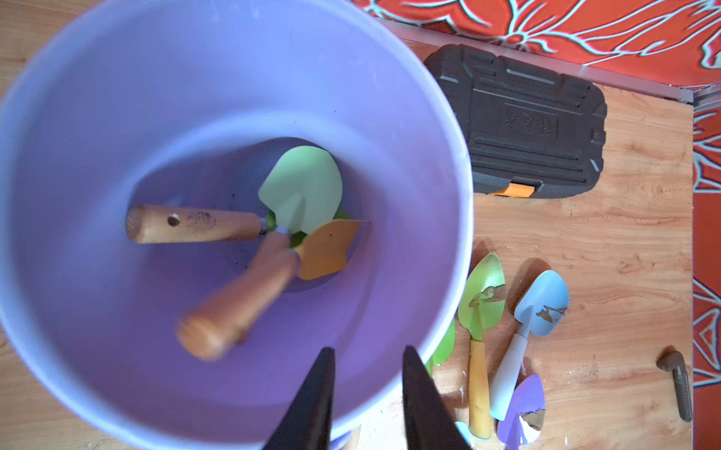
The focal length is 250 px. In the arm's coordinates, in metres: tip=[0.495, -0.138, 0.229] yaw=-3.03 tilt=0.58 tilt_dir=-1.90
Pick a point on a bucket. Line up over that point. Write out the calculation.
Bucket: at (163, 116)
Going straight down, the gripper lands at: (316, 273)
Gap right in the image ≈ -0.100 m
Gap up in the image ≈ 0.110 m
Image right, in the arm's axes = (cos(yaw), sin(yaw)) = (cos(-3.03), sin(-3.03)) = (-0.994, -0.111)
Image up, in the arm's axes = (-sin(yaw), cos(yaw)) = (0.111, -0.994)
Move = gap right · image right + gap up · image up = -0.100 · (-0.994, -0.111) + 0.110 · (0.111, -0.994) = (0.112, -0.098) m
Target = tip + move = (0.495, -0.138) + (0.112, -0.098) = (0.607, -0.236) m
Length of the move = √(0.112² + (-0.098)²) = 0.149 m
Lined up before the move (within 0.02 m)? 0.149 ≥ 0.02, so no
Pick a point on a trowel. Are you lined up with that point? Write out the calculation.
Trowel: at (542, 306)
Going straight down, the gripper lands at: (316, 273)
Gap right in the image ≈ 0.316 m
Gap up in the image ≈ -0.057 m
Image right, in the arm's axes = (cos(yaw), sin(yaw)) = (cos(-3.03), sin(-3.03)) = (-0.994, -0.111)
Image up, in the arm's axes = (-sin(yaw), cos(yaw)) = (0.111, -0.994)
Move = gap right · image right + gap up · image up = 0.316 · (-0.994, -0.111) + (-0.057) · (0.111, -0.994) = (-0.320, 0.022) m
Target = tip + move = (0.495, -0.138) + (-0.320, 0.022) = (0.175, -0.116) m
Length of the move = √((-0.320)² + 0.022²) = 0.321 m
Lined up (within 0.02 m)? 0.321 ≥ 0.02, so no
